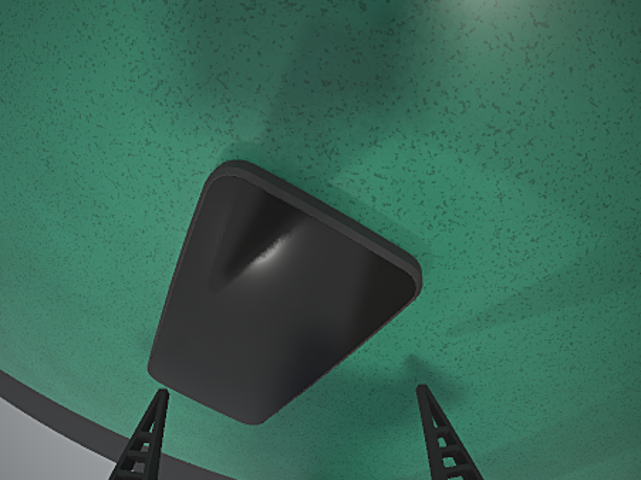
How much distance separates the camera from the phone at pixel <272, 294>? The depth is 12.4 centimetres.
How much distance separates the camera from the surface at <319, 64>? The depth is 8.5 centimetres.
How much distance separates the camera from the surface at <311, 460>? The depth is 23.4 centimetres.
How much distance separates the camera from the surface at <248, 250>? The depth is 11.4 centimetres.
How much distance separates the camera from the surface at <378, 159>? The depth is 9.7 centimetres.
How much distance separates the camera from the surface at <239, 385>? The depth is 16.7 centimetres.
